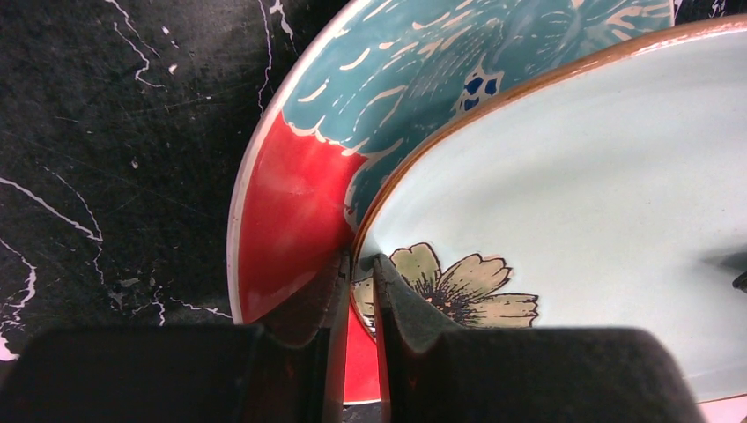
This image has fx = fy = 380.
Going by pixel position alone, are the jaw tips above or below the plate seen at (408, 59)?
Below.

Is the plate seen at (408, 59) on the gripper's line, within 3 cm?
No.

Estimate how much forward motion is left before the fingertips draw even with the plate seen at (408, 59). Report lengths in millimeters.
About 28 mm.

